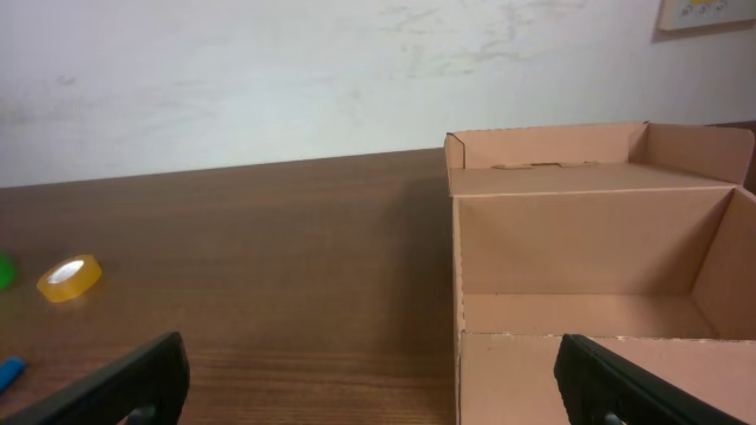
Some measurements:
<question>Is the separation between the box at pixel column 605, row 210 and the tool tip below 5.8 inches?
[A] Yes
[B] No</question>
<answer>B</answer>
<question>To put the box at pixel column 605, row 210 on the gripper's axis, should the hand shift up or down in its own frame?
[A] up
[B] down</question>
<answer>B</answer>
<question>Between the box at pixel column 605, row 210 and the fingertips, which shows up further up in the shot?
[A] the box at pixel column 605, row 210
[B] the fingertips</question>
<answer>A</answer>
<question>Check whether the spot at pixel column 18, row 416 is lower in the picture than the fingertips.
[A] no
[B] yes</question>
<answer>B</answer>
